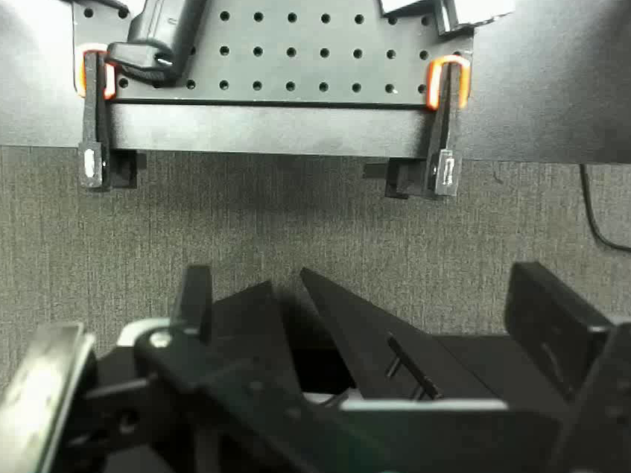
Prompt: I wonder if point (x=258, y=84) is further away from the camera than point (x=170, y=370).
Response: yes

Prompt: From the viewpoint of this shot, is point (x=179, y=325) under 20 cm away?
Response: yes

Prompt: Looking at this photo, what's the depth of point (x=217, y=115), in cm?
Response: 41.9 cm

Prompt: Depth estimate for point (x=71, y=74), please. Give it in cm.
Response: 39.9 cm

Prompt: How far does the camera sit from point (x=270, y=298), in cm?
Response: 97.8 cm

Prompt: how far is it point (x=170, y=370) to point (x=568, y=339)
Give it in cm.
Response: 9.6 cm

